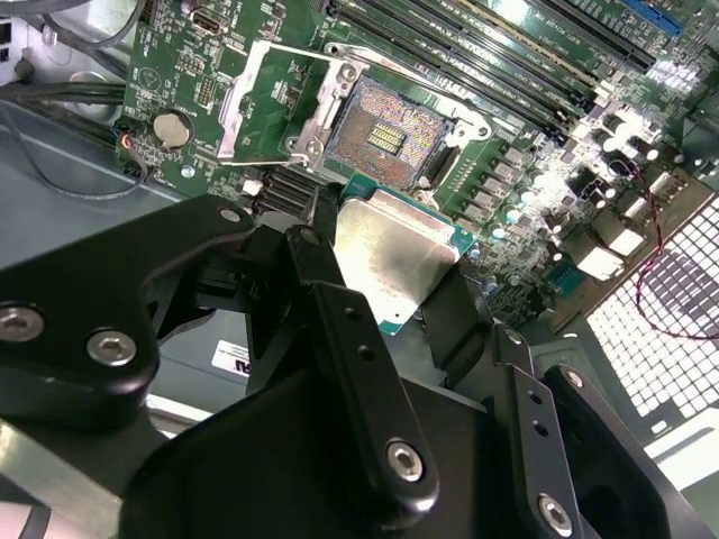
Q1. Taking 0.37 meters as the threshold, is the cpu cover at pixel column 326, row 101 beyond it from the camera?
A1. No

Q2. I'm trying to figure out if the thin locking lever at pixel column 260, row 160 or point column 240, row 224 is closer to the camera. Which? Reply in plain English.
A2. Point column 240, row 224 is the nearer one.

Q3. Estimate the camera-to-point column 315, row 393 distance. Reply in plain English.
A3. 0.078 meters from the camera.

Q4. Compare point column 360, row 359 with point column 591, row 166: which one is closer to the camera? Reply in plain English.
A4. Point column 360, row 359 sits closer.

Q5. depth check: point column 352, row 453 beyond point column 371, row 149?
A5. No

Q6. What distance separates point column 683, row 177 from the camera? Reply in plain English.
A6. Close to 0.254 meters.

